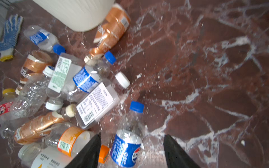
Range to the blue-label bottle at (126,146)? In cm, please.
I'd say 18.1 centimetres.
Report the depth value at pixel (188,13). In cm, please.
Its depth is about 24.6 centimetres.
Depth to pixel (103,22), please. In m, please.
Roughly 0.238 metres from the viewpoint.
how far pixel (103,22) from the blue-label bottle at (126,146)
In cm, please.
Close to 27.1 centimetres.
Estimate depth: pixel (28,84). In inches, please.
The camera is 10.9 inches from pixel (28,84).
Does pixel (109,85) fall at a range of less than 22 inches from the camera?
Yes
